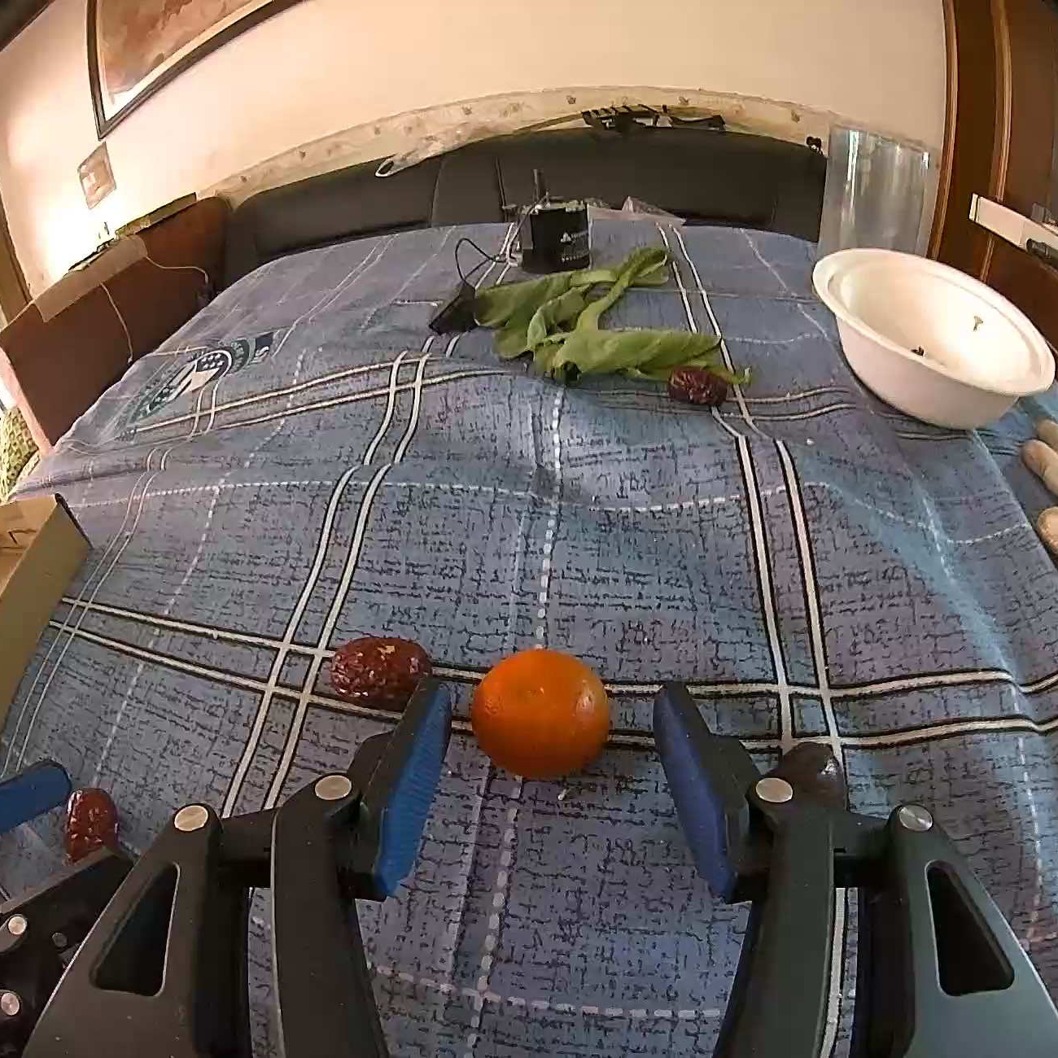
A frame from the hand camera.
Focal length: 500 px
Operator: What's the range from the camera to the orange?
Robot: 10.7 cm.
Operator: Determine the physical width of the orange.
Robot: 3.2 cm.
